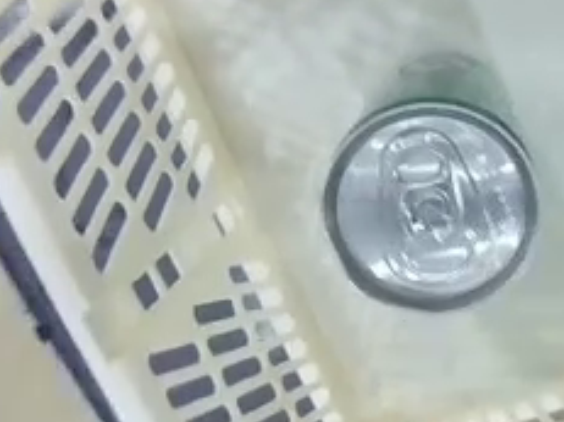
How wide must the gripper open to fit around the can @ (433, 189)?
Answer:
roughly 5.0cm
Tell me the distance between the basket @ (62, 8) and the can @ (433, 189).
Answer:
roughly 14.4cm
